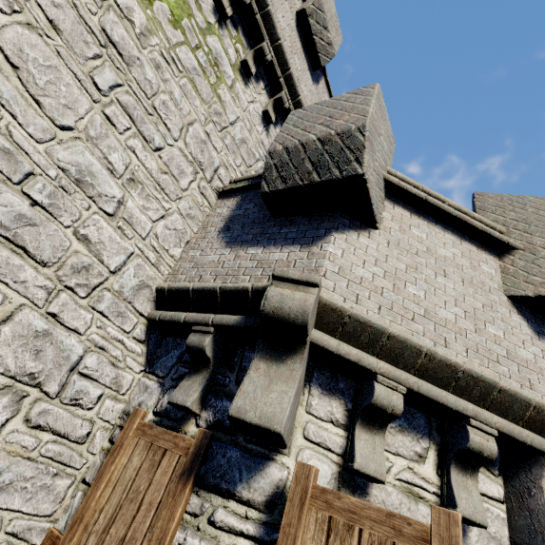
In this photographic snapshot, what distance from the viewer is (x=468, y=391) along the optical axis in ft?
10.7

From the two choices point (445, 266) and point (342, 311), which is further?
point (445, 266)

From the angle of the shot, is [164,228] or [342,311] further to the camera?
[164,228]

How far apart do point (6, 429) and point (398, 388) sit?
3.63 metres

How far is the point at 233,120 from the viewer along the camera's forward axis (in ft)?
18.8

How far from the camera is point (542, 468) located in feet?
10.5

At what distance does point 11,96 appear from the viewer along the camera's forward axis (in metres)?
2.79

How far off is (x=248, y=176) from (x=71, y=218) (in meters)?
2.96

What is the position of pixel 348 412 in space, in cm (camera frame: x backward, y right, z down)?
(-310, 77, 141)

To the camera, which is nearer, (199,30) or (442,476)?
(442,476)

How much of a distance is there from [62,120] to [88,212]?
97cm

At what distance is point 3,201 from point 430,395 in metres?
4.45

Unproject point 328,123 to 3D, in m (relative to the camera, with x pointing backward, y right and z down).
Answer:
(-3.89, 0.72, -1.91)

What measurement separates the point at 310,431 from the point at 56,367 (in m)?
2.62

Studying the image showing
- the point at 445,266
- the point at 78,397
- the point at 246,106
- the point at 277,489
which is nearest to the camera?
the point at 277,489

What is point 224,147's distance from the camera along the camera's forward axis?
5.48 metres

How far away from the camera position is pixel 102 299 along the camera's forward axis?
3482 millimetres

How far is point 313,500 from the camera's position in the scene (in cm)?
226

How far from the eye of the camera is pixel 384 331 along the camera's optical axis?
3.12m

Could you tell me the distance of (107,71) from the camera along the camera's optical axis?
3.59 metres

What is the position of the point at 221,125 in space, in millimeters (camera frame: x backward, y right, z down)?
(-5409, -923, -2643)

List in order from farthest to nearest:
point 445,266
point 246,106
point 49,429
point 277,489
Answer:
point 246,106, point 445,266, point 49,429, point 277,489

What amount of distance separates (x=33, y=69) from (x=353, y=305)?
3.97 metres
